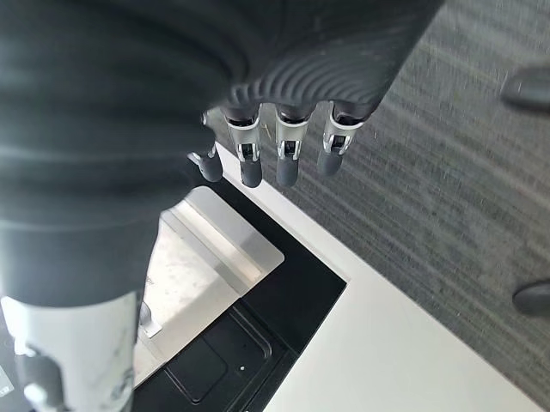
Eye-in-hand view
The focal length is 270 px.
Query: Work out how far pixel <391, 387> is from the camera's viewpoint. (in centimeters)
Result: 49.0
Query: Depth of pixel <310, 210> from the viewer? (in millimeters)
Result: 738
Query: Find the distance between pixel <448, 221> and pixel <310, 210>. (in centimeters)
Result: 30.9
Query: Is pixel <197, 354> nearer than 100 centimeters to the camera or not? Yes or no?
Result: Yes.
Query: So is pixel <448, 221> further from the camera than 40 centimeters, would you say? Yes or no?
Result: Yes.
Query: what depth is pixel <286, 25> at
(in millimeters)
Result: 54
